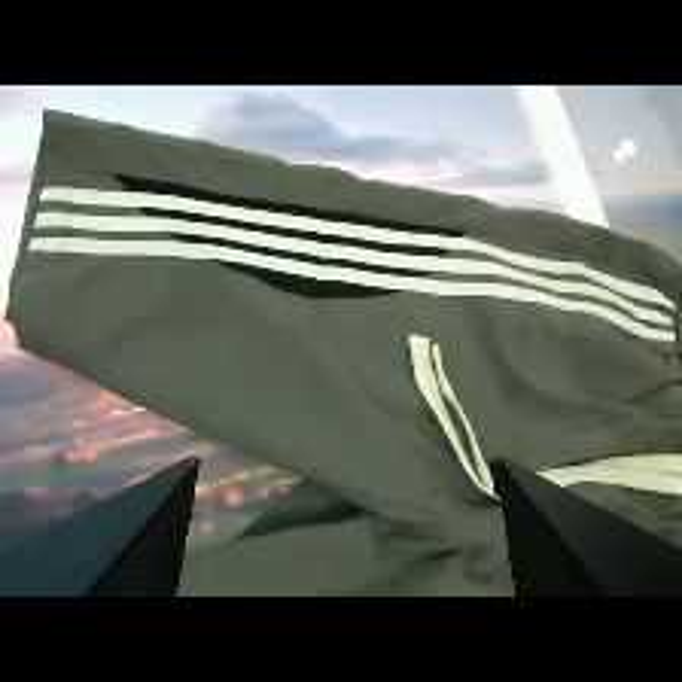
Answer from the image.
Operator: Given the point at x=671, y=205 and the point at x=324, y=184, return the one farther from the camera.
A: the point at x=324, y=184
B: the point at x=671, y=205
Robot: B
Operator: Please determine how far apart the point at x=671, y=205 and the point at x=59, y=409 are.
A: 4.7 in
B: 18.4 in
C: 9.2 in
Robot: B
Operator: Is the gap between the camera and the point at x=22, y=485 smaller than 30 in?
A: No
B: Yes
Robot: B
